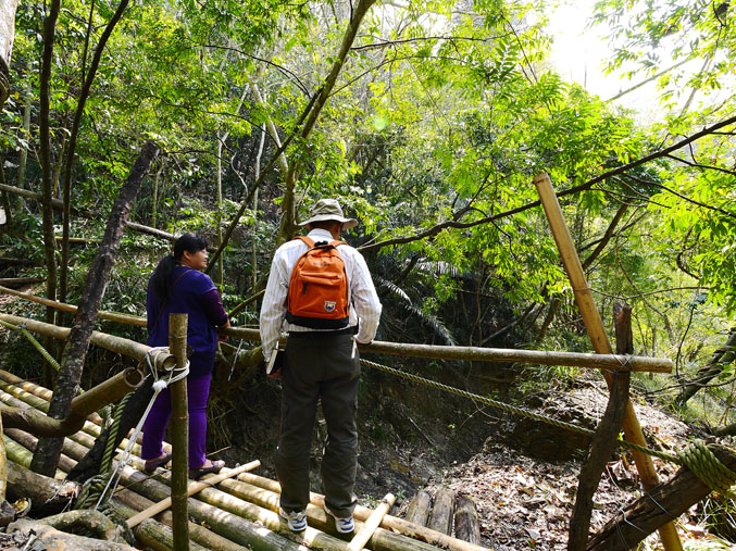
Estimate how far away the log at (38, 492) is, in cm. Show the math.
Opposite edges: (6, 476), (74, 501)
Physical size ≈ 33.4 cm
Size in the image = √((74 - 6)² + (501 - 476)²) = 72 px
Focal length ≈ 380 px
Depth = focal length × physical size / size in the image = 380 × 33.4 / 72 = 176.3 cm
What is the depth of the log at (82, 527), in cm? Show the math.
Opposite edges: (38, 521), (122, 536)
Physical size ≈ 31.3 cm
Size in the image = √((122 - 38)² + (536 - 521)²) = 85 px
Depth = focal length × physical size / size in the image = 380 × 31.3 / 85 = 139.9 cm
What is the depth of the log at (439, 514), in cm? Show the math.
Opposite edges: (447, 489), (438, 532)
Physical size ≈ 37.0 cm
Size in the image = √((447 - 438)² + (532 - 489)²) = 44 px
Depth = focal length × physical size / size in the image = 380 × 37.0 / 44 = 319.5 cm
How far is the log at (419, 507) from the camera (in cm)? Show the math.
Opposite edges: (423, 489), (415, 524)
Physical size ≈ 30.7 cm
Size in the image = √((423 - 415)² + (524 - 489)²) = 36 px
Depth = focal length × physical size / size in the image = 380 × 30.7 / 36 = 324.1 cm
